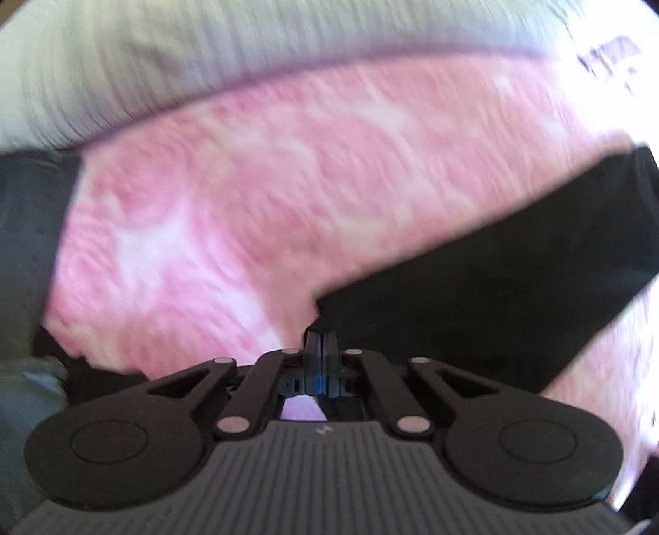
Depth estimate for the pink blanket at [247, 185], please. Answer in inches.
10.0

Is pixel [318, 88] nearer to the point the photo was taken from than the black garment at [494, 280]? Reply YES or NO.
NO

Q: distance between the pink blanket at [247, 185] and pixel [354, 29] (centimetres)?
23.4

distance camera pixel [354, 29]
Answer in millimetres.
279

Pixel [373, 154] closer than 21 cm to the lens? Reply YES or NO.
NO

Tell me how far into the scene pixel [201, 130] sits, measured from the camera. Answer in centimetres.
26.8

